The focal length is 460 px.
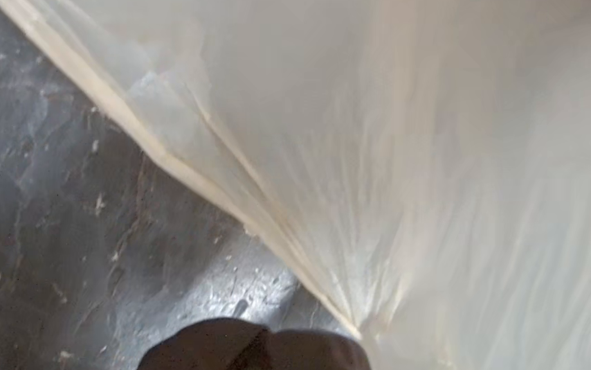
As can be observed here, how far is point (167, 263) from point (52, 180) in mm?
48

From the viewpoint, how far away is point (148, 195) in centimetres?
15.9

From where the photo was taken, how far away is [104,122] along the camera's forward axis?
150 mm

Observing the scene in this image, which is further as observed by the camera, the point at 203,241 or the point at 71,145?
the point at 203,241

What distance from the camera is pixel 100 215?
15.3cm

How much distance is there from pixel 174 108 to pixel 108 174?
0.101 feet

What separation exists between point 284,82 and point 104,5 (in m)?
0.066

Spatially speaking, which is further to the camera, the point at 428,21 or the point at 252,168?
the point at 428,21

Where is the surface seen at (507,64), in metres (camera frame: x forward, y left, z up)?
(0.210, -0.088, 0.047)

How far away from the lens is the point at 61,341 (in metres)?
0.153

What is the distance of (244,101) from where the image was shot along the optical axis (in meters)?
0.168

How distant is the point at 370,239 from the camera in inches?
7.66

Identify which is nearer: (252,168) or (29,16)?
(29,16)

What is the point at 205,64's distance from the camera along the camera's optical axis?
0.161 metres

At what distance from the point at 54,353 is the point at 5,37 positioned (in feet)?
0.326

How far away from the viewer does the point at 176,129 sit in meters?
0.159

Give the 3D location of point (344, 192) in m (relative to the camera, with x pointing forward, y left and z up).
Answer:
(0.188, -0.019, -0.003)

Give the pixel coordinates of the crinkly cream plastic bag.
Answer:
(508, 163)
